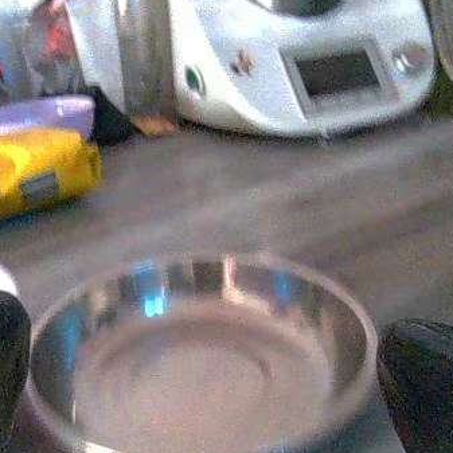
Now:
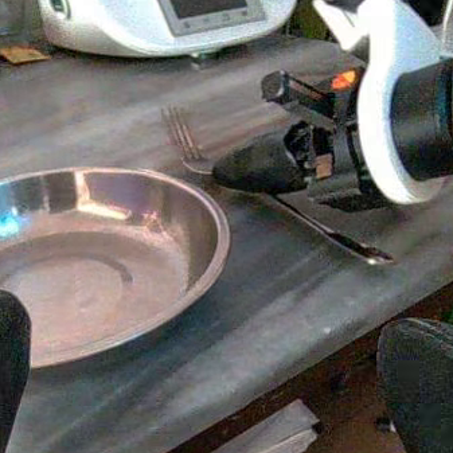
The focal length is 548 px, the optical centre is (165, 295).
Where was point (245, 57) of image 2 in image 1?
[374, 137]
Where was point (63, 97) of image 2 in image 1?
[195, 172]
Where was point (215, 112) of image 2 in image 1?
[348, 196]
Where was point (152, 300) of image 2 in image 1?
[293, 398]
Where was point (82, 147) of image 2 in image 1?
[216, 227]
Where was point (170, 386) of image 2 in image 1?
out of view
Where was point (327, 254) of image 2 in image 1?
out of view
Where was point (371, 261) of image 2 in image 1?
out of view
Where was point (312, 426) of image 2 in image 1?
out of view
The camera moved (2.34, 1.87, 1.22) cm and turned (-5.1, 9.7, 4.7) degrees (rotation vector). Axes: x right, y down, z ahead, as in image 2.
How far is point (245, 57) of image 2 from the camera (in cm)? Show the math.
In image 1: (374, 137)
Lens distortion: small
Corrected for the turn = (374, 137) rotated by (5.1, -9.7, -4.7) degrees = (263, 79)
Shift in y = 79 − 57 = 22 px
Pixels from centre = 79 − 295 = -216 px
Depth = (focal length × move down − pixels from centre × move ahead) ÷ shift = (548 × 1.87 − (-216) × 1.22) ÷ 22 = (1024.76 − (-263.52)) ÷ 22 = 1288.28 ÷ 22 = 58.6 cm
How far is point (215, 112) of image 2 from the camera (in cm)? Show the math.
In image 1: (348, 196)
Lens distortion: small
Corrected for the turn = (348, 196) rotated by (5.1, -9.7, -4.7) degrees = (242, 139)
Shift in x = 242 − 215 = 27 px
Pixels from centre = 242 − 165 = 77 px
Depth = (focal length × move right − pixels from centre × move ahead) ÷ shift = (548 × 2.34 − 77 × 1.22) ÷ 27 = (1282.32 − 93.94) ÷ 27 = 1188.38 ÷ 27 = 44.0 cm
